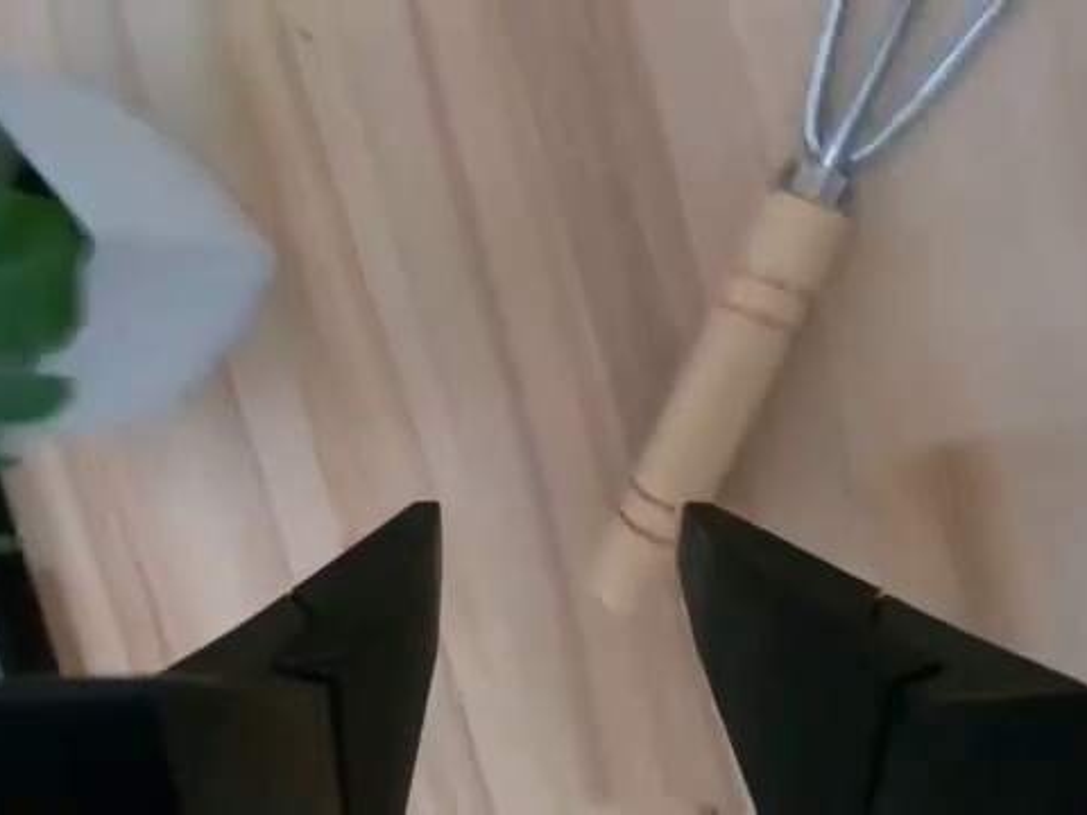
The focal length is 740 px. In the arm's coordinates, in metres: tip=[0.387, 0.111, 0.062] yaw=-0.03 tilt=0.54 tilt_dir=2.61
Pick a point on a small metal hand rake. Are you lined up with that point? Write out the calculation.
Small metal hand rake: at (732, 361)
Going straight down, the gripper lands at: (668, 480)
Error right in the image ≈ 0.012 m
Error up in the image ≈ 0.026 m
Image right, in the arm's axes = (cos(yaw), sin(yaw)) = (cos(-0.03), sin(-0.03)) = (1.000, -0.030)
Image up, in the arm's axes = (-sin(yaw), cos(yaw)) = (0.030, 1.000)
Move = error right × image right + error up × image up = 0.012 × (1.000, -0.030) + 0.026 × (0.030, 1.000) = (0.013, 0.026) m
Target = tip + move = (0.387, 0.111) + (0.013, 0.026) = (0.400, 0.137) m
Length of the move = √(0.013² + 0.026²) = 0.029 m
Lined up (within 0.02 m)? 0.029 ≥ 0.02, so no
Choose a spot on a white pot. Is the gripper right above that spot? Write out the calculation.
White pot: at (141, 250)
Going straight down, the gripper lands at: (668, 480)
Error right in the image ≈ -0.102 m
Error up in the image ≈ 0.050 m
Image right, in the arm's axes = (cos(yaw), sin(yaw)) = (cos(-0.03), sin(-0.03)) = (1.000, -0.030)
Image up, in the arm's axes = (-sin(yaw), cos(yaw)) = (0.030, 1.000)
Move = error right × image right + error up × image up = -0.102 × (1.000, -0.030) + 0.050 × (0.030, 1.000) = (-0.100, 0.053) m
Target = tip + move = (0.387, 0.111) + (-0.100, 0.053) = (0.287, 0.164) m
Length of the move = √((-0.100)² + 0.053²) = 0.113 m
Lined up (within 0.02 m)? 0.113 ≥ 0.02, so no
